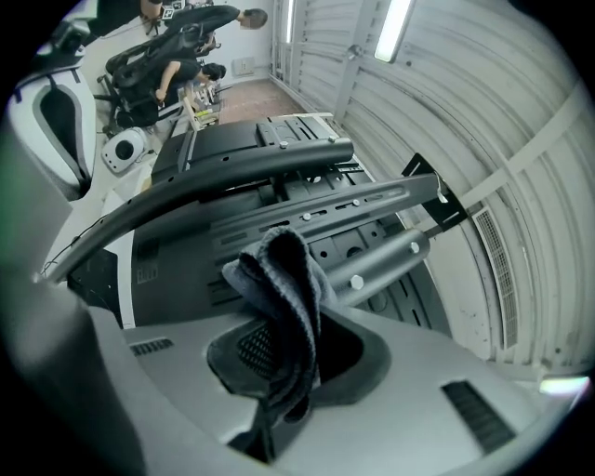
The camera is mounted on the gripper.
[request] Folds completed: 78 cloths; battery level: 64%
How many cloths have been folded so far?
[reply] 78 cloths have been folded so far.
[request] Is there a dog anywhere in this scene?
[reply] No, there is no dog in view.
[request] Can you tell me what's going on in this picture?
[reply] A wide-angle, sideways view of a workshop-like room shows a gripper with a dark cloth near dark metal tubes and panels, with people in dark shirts in the background.
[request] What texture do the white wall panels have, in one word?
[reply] Ribbed
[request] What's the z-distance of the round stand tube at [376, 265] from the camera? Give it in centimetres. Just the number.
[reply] 13.8
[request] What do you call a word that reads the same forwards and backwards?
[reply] A palindrome
